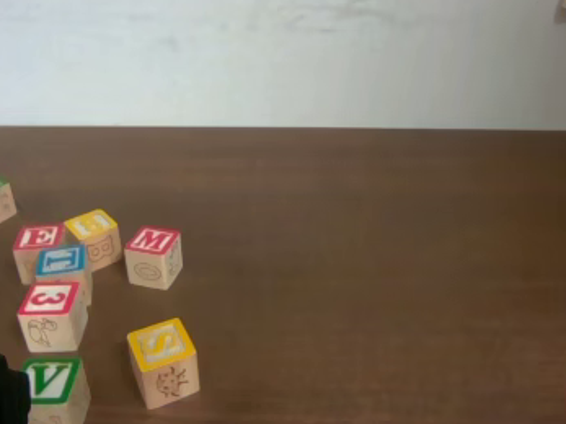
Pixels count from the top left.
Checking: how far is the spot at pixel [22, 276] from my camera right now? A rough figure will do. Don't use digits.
Thirty-seven centimetres
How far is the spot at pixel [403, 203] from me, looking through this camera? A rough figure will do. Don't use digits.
Forty-nine centimetres
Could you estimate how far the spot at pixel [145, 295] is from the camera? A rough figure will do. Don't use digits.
Thirty-seven centimetres
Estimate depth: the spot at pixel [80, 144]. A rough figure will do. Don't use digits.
Fifty-eight centimetres
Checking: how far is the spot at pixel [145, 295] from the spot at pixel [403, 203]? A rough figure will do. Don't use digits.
Twenty-five centimetres
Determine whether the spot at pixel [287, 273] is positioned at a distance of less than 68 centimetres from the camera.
Yes
